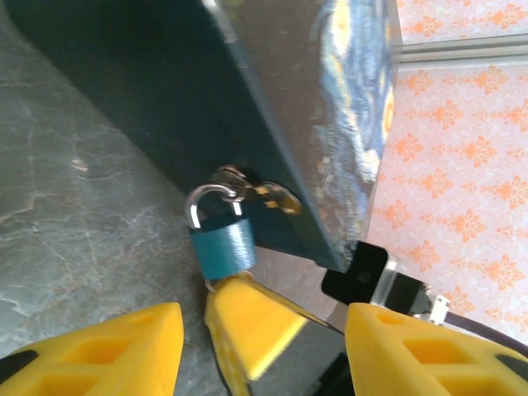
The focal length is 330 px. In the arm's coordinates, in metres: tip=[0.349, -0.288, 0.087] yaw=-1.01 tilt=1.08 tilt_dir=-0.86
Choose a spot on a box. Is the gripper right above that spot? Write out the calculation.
Box: at (165, 82)
Spot straight below the gripper: (96, 259)
Gap right in the picture: about 0.000 m
Gap up in the picture: about 0.066 m
Picture right, in the arm's axes = (cos(yaw), sin(yaw)) = (cos(-1.01), sin(-1.01)) = (0.532, -0.847)
Picture up, in the arm's axes = (-sin(yaw), cos(yaw)) = (0.847, 0.532)
Move = gap right * picture right + gap up * picture up = 0.000 * (0.532, -0.847) + 0.066 * (0.847, 0.532) = (0.056, 0.035) m
Goal = tip + move = (0.349, -0.288) + (0.056, 0.035) = (0.405, -0.253) m
Distance to move = sqrt(0.056^2 + 0.035^2) = 0.066 m
Lined up (within 0.02 m)? 0.066 >= 0.02, so no
